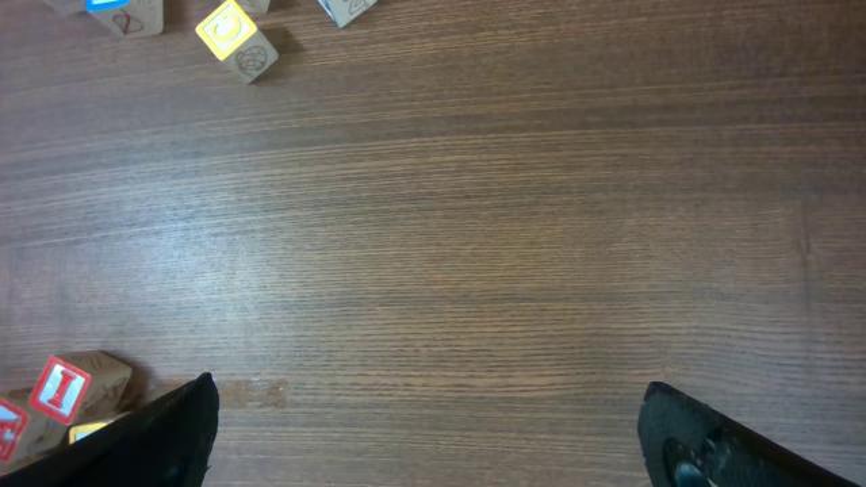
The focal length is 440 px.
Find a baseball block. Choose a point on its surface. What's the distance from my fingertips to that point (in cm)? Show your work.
Where the fingertips would meet: at (427, 403), depth: about 9.5 cm
Baseball block: at (230, 33), depth: about 25.9 cm
Ahead = object depth - fingertip depth = 25.9 - 9.5 = 16.4 cm
Right of the fingertips: about -11.7 cm
Down from the fingertips: about -15.9 cm
Total distance = sqrt(ahead^2 + right^2 + down^2) = sqrt(16.4^2 + (-11.7)^2 + (-15.9)^2) = 25.7 cm
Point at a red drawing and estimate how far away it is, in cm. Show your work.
Location: (64, 380)
Edges: (47, 416), (72, 365)
Apparent size = sqrt((72 - 47)^2 + (416 - 365)^2) = 57 px
Actual size: about 3.0 cm
Distance = focal length * actual size / apparent size = 440 * 3.0 / 57 = 23.2 cm
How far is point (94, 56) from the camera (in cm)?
30.4
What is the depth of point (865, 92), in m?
0.243
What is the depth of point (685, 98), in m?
0.253
